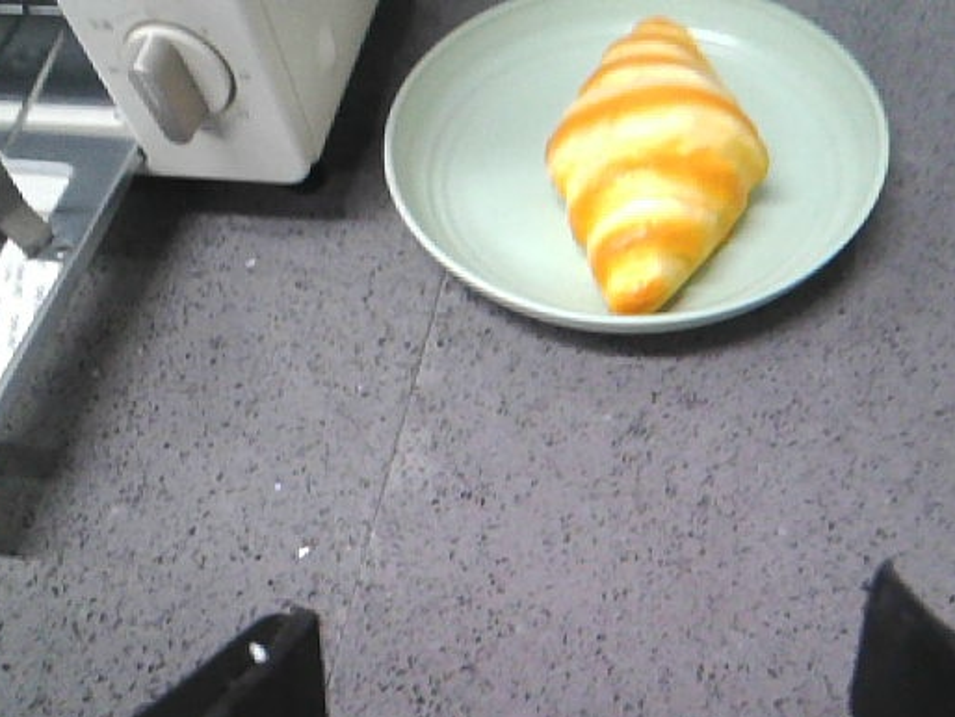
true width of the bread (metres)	0.074
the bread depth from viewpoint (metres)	0.326
